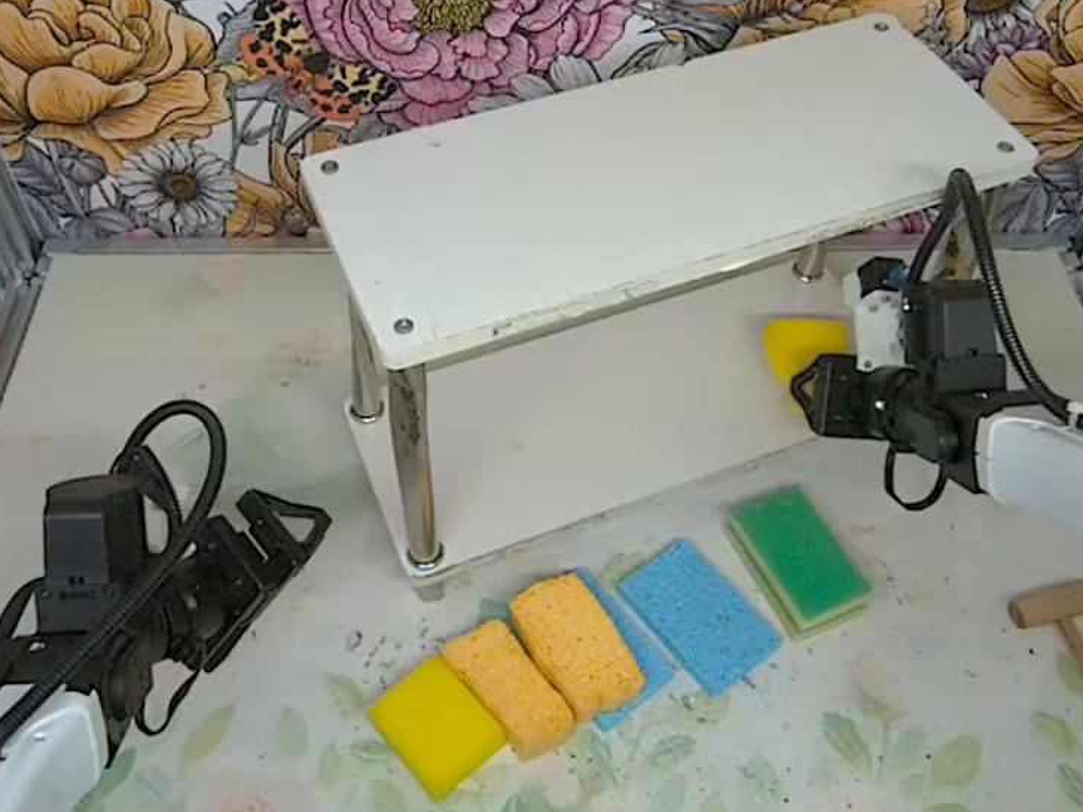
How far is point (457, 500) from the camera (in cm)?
95.0
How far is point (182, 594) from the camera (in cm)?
73.8
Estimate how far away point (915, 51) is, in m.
0.908
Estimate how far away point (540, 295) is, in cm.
72.5
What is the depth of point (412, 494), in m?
0.846
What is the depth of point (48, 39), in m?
1.092
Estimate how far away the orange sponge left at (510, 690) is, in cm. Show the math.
Physical size ~ 11.5 cm
Edge pixels: (467, 630), (553, 750)
Apparent size = sqrt((553 - 467)**2 + (750 - 630)**2) = 148 px
Focal length ~ 1130 px
Distance = focal length * physical size / apparent size = 1130 * 11.5 / 148 = 87.8 cm
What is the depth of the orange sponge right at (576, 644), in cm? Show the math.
Physical size ~ 11.8 cm
Edge pixels: (537, 579), (615, 709)
Apparent size = sqrt((615 - 537)**2 + (709 - 579)**2) = 152 px
Distance = focal length * physical size / apparent size = 1130 * 11.8 / 152 = 87.7 cm
